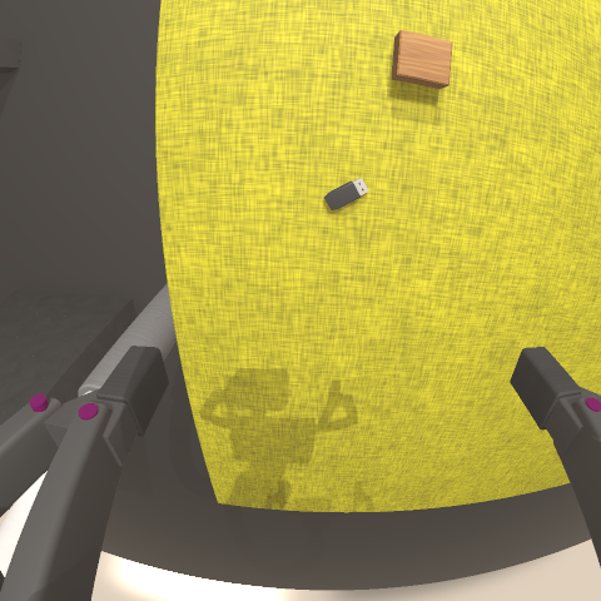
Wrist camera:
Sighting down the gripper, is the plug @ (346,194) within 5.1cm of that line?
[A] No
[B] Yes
B
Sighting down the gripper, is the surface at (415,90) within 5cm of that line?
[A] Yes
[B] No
B
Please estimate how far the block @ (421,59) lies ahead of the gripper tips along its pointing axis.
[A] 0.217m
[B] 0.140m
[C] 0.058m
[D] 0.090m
A
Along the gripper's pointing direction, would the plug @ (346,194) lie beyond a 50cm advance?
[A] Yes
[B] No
B
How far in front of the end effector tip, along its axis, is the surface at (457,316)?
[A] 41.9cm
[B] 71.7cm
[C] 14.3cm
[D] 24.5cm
D
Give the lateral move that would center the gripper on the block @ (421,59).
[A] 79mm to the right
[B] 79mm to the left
A
